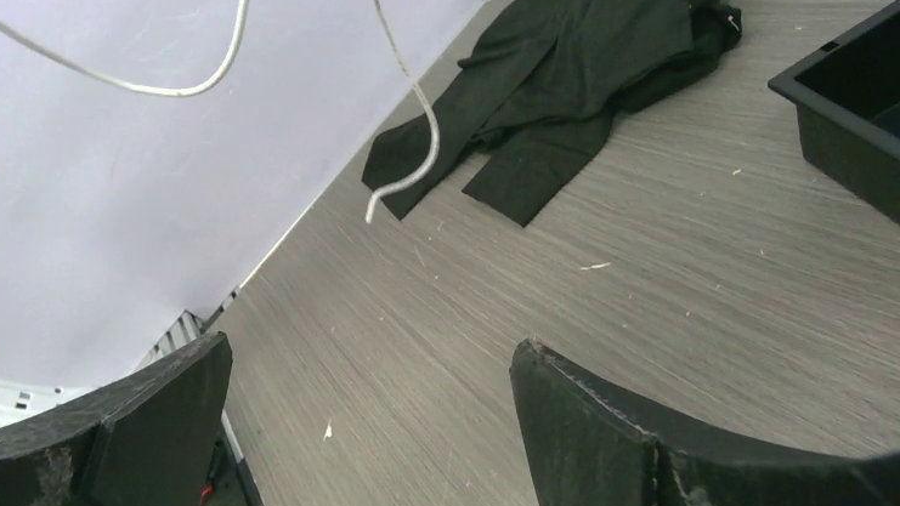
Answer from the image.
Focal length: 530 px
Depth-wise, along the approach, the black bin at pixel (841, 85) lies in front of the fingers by 230 mm.
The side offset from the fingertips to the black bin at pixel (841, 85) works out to 300 mm to the right.
